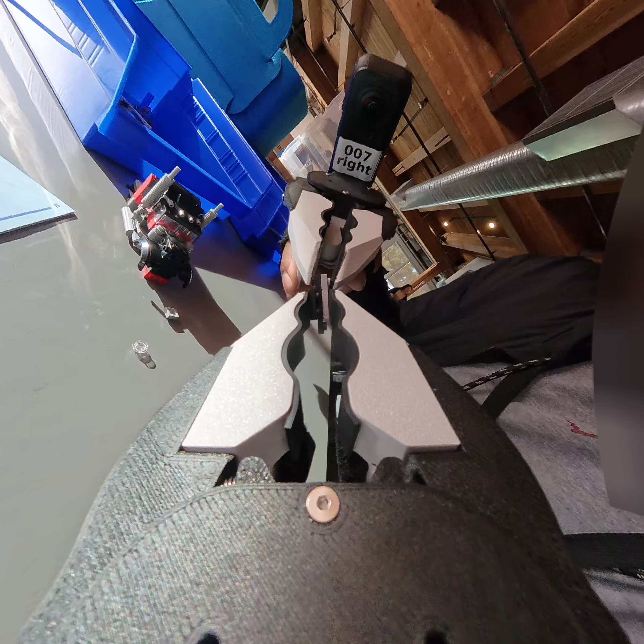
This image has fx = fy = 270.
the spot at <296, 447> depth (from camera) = 21.7 cm
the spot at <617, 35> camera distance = 199.8 cm
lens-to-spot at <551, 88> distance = 262.3 cm
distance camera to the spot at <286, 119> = 64.4 cm
